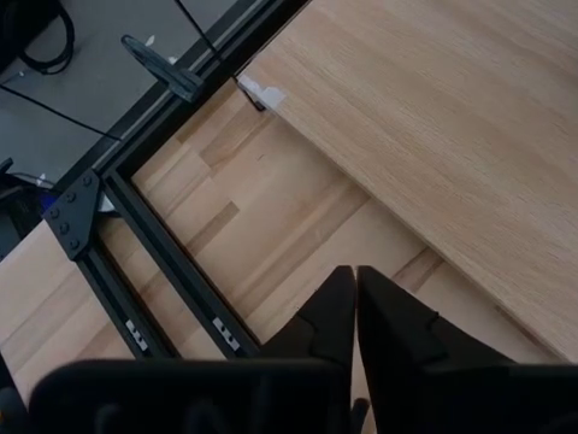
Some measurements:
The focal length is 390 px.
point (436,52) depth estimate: 0.256 m
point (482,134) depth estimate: 0.230 m
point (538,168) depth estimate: 0.214 m
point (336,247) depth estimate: 0.285 m
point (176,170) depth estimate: 0.352 m
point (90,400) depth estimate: 0.036 m
